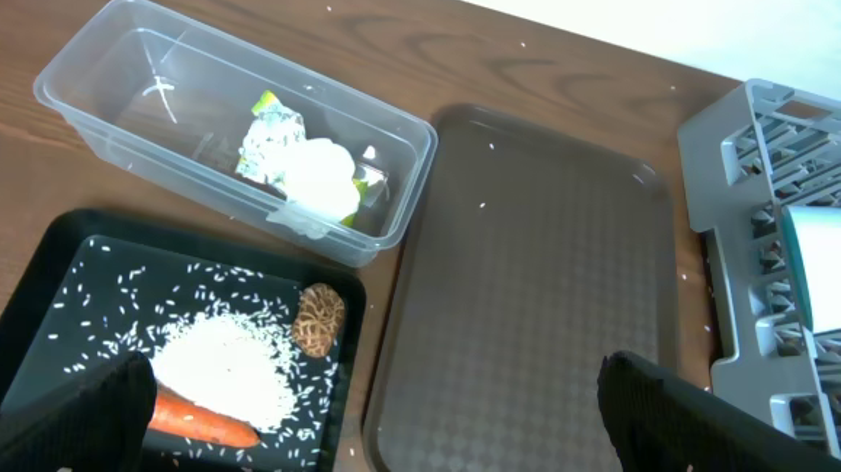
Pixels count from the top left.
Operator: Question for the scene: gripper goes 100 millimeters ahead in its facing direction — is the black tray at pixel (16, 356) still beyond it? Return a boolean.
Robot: true
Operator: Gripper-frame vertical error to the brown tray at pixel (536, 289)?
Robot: 216 millimeters down
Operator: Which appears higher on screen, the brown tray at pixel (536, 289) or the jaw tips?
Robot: the brown tray at pixel (536, 289)
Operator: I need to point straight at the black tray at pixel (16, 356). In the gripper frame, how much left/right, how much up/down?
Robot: 287 millimeters left / 193 millimeters down
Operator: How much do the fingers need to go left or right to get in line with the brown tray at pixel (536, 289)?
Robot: 163 millimeters right
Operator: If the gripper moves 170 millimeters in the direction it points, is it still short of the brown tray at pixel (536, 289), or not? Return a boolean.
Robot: true
